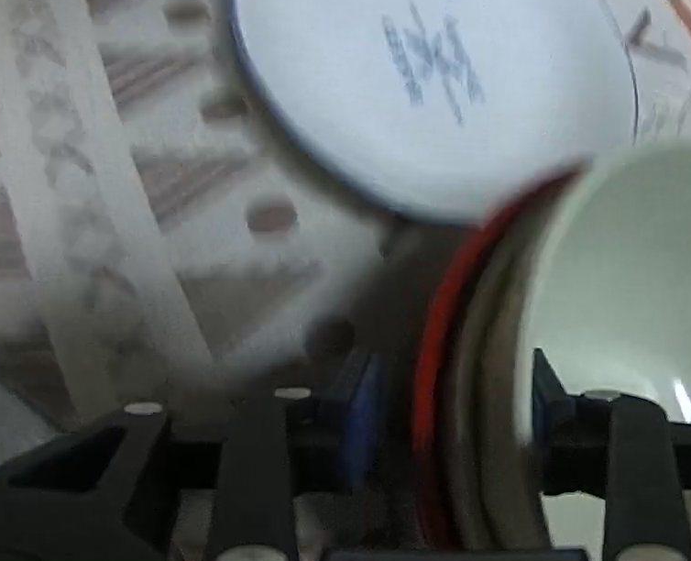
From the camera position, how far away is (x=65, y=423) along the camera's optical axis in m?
0.187

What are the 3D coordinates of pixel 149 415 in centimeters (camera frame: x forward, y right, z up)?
(10.0, -3.0, -2.1)

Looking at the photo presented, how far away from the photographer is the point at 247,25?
22.0 cm

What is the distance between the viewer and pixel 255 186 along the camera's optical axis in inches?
9.19

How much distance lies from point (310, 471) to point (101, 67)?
7.27 inches

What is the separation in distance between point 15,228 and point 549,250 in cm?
16.5

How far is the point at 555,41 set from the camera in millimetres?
286

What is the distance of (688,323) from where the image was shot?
19.7cm

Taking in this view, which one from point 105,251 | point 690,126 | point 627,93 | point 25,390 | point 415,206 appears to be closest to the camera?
point 25,390

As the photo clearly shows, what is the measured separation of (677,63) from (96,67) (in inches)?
11.83

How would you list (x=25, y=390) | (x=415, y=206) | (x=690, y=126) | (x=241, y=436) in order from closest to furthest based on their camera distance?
(x=241, y=436) → (x=25, y=390) → (x=415, y=206) → (x=690, y=126)

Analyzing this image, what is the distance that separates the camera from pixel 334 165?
22.1cm

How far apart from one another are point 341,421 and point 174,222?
0.431ft

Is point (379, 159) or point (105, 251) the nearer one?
point (105, 251)

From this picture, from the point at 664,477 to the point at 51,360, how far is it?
17.3 centimetres

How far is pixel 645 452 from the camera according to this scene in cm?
8.3

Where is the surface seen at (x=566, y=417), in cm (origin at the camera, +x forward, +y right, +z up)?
(10.9, 3.6, -2.4)

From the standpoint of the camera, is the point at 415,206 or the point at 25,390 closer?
the point at 25,390

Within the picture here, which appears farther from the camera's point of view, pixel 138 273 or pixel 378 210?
pixel 378 210

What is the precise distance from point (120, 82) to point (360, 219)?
0.332 feet

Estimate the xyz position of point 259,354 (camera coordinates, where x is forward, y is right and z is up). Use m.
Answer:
(0.214, -0.027, -0.023)

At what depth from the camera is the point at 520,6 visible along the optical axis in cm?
28.9

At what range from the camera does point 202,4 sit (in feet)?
0.828
